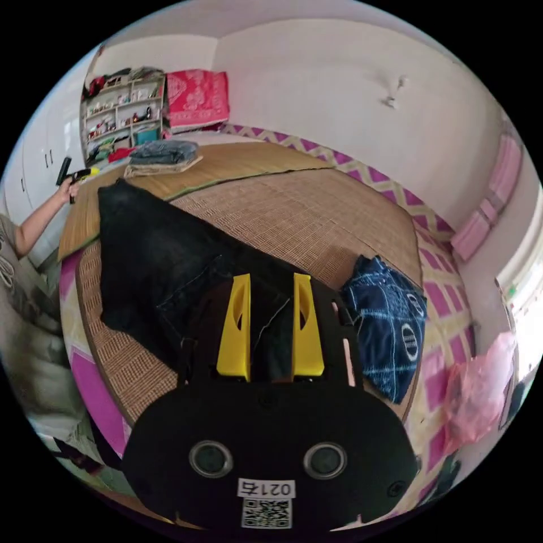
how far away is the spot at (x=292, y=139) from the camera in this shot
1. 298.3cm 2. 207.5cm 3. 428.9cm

2. 207.5cm

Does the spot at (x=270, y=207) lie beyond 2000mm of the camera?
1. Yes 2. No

2. No

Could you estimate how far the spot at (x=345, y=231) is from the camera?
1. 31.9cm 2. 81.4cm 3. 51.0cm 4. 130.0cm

2. 81.4cm

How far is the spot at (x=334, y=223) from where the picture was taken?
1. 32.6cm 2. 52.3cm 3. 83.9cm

3. 83.9cm

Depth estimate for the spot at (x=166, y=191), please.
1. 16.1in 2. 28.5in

2. 28.5in

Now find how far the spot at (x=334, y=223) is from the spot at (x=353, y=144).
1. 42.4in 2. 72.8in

2. 72.8in

